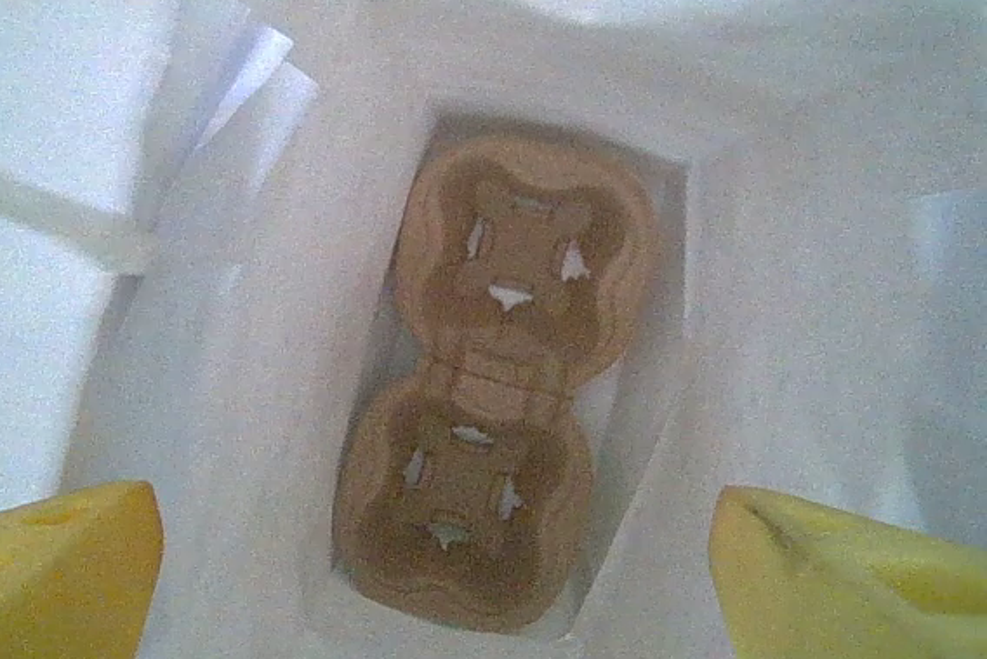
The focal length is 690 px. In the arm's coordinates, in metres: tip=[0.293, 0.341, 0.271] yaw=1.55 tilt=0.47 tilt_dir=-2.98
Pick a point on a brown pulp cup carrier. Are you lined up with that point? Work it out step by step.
Brown pulp cup carrier: pixel (468, 473)
Going straight down, the gripper lands at: (479, 343)
Gap right in the image ≈ -0.006 m
Gap up in the image ≈ -0.066 m
Image right, in the arm's axes = (cos(yaw), sin(yaw)) = (cos(1.55), sin(1.55)) = (0.021, 1.000)
Image up, in the arm's axes = (-sin(yaw), cos(yaw)) = (-1.000, 0.021)
Move = gap right * image right + gap up * image up = -0.006 * (0.021, 1.000) + (-0.066) * (-1.000, 0.021) = (0.066, -0.007) m
New position = tip + move = (0.293, 0.341) + (0.066, -0.007) = (0.359, 0.334) m
Distance to move = sqrt(0.066^2 + (-0.007)^2) = 0.066 m
Lined up (within 0.02 m)? 0.066 >= 0.02, so no
